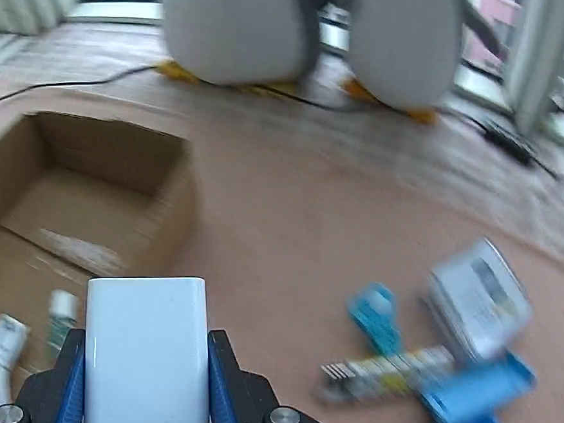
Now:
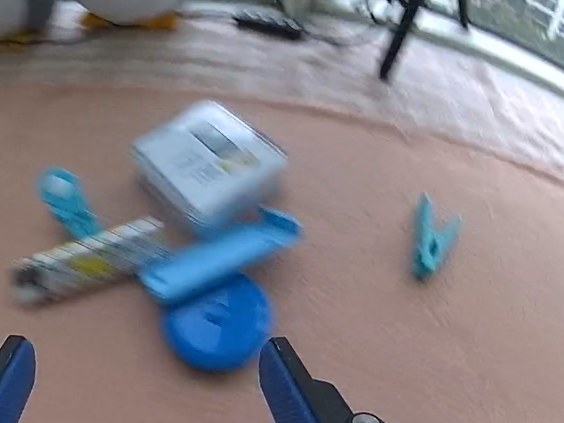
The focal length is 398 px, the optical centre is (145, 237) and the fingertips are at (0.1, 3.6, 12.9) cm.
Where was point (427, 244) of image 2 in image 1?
out of view
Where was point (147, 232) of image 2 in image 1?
[441, 362]
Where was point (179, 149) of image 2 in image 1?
[467, 286]
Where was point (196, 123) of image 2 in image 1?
[477, 260]
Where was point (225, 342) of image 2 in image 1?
out of view
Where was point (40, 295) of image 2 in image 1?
[343, 398]
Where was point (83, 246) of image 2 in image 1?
[391, 364]
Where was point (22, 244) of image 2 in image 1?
[320, 339]
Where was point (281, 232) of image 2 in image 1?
[519, 378]
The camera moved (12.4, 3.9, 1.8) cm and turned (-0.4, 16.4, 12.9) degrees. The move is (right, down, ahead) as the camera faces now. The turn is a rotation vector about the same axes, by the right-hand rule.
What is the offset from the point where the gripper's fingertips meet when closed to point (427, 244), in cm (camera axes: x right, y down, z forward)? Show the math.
In image 1: out of view, so can't triangulate
Depth by eye ≈ 18.4 cm
Right of the camera ≈ 16.0 cm
Down from the camera ≈ 0.4 cm
From the fingertips = (right, down, depth) - fingertips = (16.0, 0.4, 18.4) - (0.1, 3.6, 12.9) = (15.9, -3.2, 5.5) cm
Between the fingers? no
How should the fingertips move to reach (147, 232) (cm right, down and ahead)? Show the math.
In image 1: (441, 362)
Lens distortion: too large to triangulate
Depth by eye ≈ 19.8 cm
Right of the camera = (x - centre x) · depth / focal length = (147 - 145) · 19.8 / 398 = 0.1 cm
Down from the camera = (y - centre y) · depth / focal length = (232 - 237) · 19.8 / 398 = -0.2 cm
From the fingertips = (right, down, depth) - fingertips = (0.1, -0.2, 19.8) - (0.1, 3.6, 12.9) = (0.0, -3.8, 6.9) cm
Between the fingers? no
